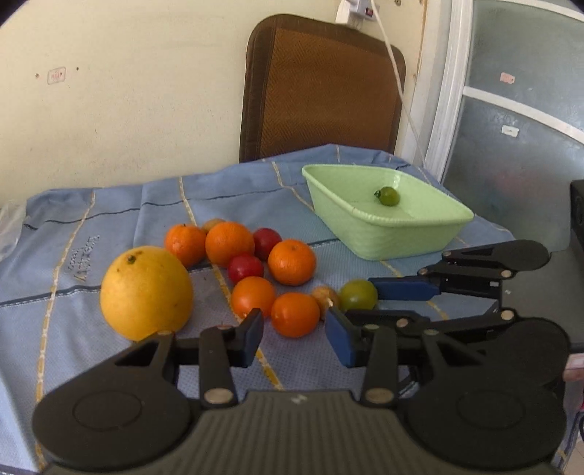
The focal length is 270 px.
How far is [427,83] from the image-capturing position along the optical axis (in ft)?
1.70

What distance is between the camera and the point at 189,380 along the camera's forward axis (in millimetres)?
134

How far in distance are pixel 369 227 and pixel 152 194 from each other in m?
0.30

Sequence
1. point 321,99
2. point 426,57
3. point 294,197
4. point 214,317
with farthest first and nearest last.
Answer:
point 426,57
point 321,99
point 294,197
point 214,317

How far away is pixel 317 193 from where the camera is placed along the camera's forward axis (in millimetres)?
287

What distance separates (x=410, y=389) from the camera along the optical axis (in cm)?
14.1

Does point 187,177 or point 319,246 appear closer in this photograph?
point 319,246

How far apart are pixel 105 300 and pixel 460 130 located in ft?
2.26

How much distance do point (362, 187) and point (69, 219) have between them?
423mm

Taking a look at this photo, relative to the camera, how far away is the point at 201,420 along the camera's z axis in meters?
0.05

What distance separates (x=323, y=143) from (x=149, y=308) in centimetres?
46.6

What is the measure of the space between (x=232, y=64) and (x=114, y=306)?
40.7cm

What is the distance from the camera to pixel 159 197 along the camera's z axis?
13.66 inches

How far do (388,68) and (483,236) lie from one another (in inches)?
15.72

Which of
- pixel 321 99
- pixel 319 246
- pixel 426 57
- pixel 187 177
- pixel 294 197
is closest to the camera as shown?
pixel 319 246

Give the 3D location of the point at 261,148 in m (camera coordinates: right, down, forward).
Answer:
(-0.065, -0.181, 0.455)

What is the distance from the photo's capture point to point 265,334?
0.17 m

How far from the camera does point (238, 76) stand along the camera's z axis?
14.73 inches

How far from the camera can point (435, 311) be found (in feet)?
0.68

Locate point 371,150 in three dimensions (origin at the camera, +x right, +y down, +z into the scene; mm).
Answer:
(164, -225, 568)

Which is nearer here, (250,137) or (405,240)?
(405,240)

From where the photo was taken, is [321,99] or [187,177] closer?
[187,177]

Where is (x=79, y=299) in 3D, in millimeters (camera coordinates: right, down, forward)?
(-176, 39, 164)
